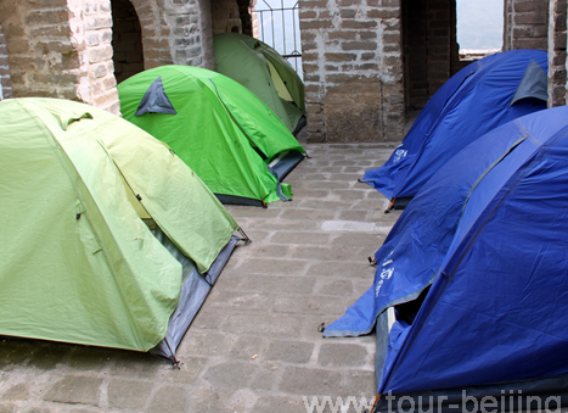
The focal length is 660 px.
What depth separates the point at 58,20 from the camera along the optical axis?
5135mm

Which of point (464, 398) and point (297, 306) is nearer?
point (464, 398)

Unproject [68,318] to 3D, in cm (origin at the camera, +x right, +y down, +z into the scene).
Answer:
(-125, 65, 384)

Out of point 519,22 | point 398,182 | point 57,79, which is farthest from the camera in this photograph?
point 519,22

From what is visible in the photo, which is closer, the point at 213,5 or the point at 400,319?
the point at 400,319

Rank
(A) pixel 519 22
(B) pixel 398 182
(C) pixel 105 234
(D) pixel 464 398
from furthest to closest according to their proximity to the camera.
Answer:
(A) pixel 519 22 → (B) pixel 398 182 → (C) pixel 105 234 → (D) pixel 464 398

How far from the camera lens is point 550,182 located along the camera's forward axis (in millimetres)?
3265

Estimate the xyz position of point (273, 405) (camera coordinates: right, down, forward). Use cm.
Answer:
(-6, 103, 343)

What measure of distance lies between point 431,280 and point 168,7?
610 cm

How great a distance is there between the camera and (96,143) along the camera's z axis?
4315 millimetres

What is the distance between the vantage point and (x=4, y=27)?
5309 mm

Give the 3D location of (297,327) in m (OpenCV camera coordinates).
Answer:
(0.09, 0.77, 4.19)

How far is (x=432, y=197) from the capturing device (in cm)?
413

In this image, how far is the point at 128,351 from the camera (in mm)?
3983

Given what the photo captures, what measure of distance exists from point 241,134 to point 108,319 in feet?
10.5

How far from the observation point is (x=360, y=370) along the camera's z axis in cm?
367

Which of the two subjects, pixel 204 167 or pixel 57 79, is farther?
pixel 204 167

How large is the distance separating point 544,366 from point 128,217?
8.31 ft

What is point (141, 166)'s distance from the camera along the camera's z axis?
4657mm

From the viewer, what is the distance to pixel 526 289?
315cm

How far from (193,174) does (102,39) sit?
4.86ft

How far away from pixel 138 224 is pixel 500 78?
367 cm

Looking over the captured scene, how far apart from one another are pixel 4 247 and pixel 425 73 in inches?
353
